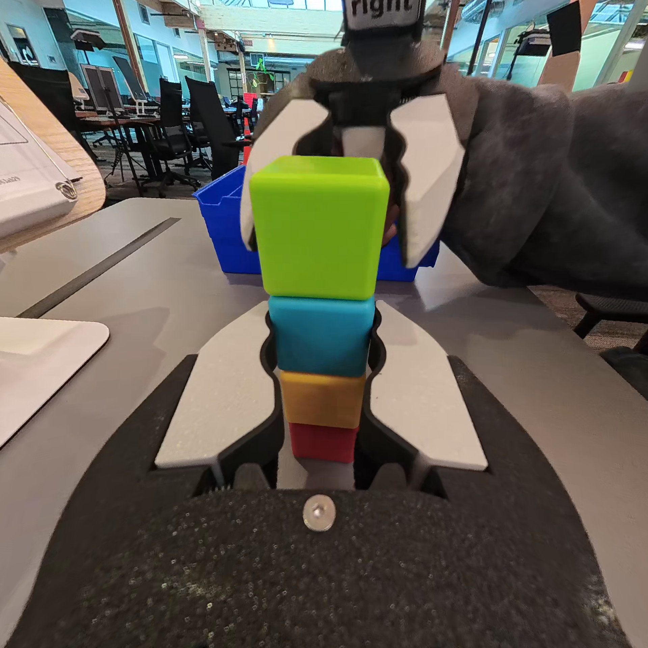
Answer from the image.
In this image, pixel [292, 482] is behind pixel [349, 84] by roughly 3.0cm.
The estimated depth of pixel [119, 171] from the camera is 390.6cm.
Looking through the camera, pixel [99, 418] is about 19.8cm away.
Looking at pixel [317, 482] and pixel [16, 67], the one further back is pixel [16, 67].
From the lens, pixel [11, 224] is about 15.4cm away.
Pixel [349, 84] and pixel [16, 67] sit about 288.2cm from each other.
